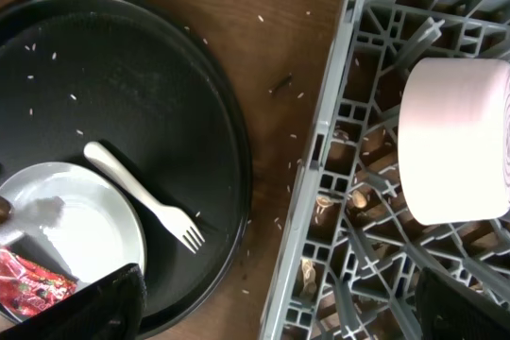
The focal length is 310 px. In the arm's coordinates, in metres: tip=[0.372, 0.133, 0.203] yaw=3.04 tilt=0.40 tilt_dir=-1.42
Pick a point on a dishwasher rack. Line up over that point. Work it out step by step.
Dishwasher rack: pixel (309, 202)
Going straight down, the gripper lands at: (294, 215)
Gap right in the picture ~ 0.010 m
Gap up in the picture ~ 0.009 m
Picture right, in the arm's axes = (cos(yaw), sin(yaw)) = (cos(3.04), sin(3.04)) = (-0.995, 0.101)
Picture up, in the arm's axes = (-sin(yaw), cos(yaw)) = (-0.101, -0.995)
Move = gap right * picture right + gap up * picture up = 0.010 * (-0.995, 0.101) + 0.009 * (-0.101, -0.995) = (-0.011, -0.008) m
Target = tip + move = (0.372, 0.133) + (-0.011, -0.008) = (0.361, 0.125) m
Length of the move = sqrt((-0.011)**2 + (-0.008)**2) = 0.014 m
Lined up to begin with (within 0.02 m)? 0.014 < 0.02, so yes
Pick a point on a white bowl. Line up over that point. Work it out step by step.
White bowl: pixel (463, 142)
Going straight down, the gripper lands at: (294, 215)
Gap right in the picture ~ 0.096 m
Gap up in the picture ~ 0.048 m
Picture right, in the arm's axes = (cos(yaw), sin(yaw)) = (cos(3.04), sin(3.04)) = (-0.995, 0.101)
Picture up, in the arm's axes = (-sin(yaw), cos(yaw)) = (-0.101, -0.995)
Move = gap right * picture right + gap up * picture up = 0.096 * (-0.995, 0.101) + 0.048 * (-0.101, -0.995) = (-0.100, -0.038) m
Target = tip + move = (0.372, 0.133) + (-0.100, -0.038) = (0.272, 0.095) m
Length of the move = sqrt((-0.100)**2 + (-0.038)**2) = 0.107 m
Lined up to begin with (within 0.02 m)? 0.107 >= 0.02, so no
